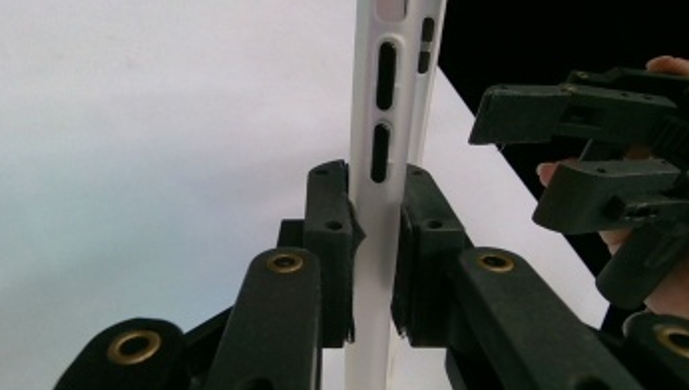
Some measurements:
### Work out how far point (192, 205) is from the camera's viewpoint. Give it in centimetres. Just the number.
22.3

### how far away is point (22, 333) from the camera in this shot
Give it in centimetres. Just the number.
15.1

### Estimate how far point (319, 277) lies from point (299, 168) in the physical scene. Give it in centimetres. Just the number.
22.3

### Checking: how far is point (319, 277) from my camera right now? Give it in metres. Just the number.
0.072

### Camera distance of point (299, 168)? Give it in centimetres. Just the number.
29.2

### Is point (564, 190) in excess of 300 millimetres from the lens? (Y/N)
N

